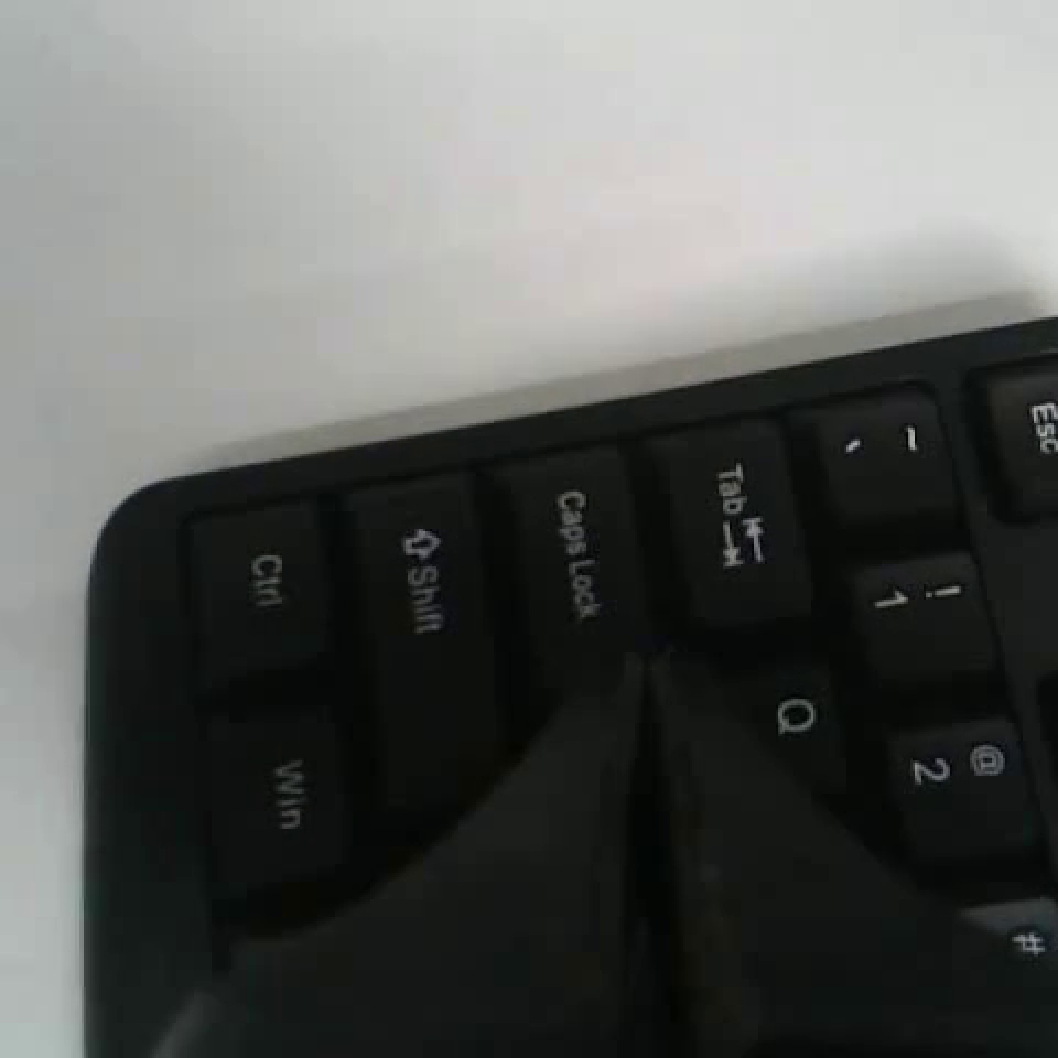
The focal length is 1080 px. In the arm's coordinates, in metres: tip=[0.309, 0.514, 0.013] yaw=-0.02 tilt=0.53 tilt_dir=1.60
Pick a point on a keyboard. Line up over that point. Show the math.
Keyboard: at (946, 571)
Spot straight below the gripper: (646, 773)
Offset right in the image ≈ 0.034 m
Offset up in the image ≈ 0.025 m
Image right, in the arm's axes = (cos(yaw), sin(yaw)) = (cos(-0.02), sin(-0.02)) = (1.000, -0.020)
Image up, in the arm's axes = (-sin(yaw), cos(yaw)) = (0.020, 1.000)
Move = offset right · image right + offset up · image up = 0.034 · (1.000, -0.020) + 0.025 · (0.020, 1.000) = (0.035, 0.024) m
New position = tip + move = (0.309, 0.514) + (0.035, 0.024) = (0.344, 0.538) m
Distance to move = √(0.035² + 0.024²) = 0.042 m
Already lined up (within 0.02 m)? 0.042 ≥ 0.02, so no
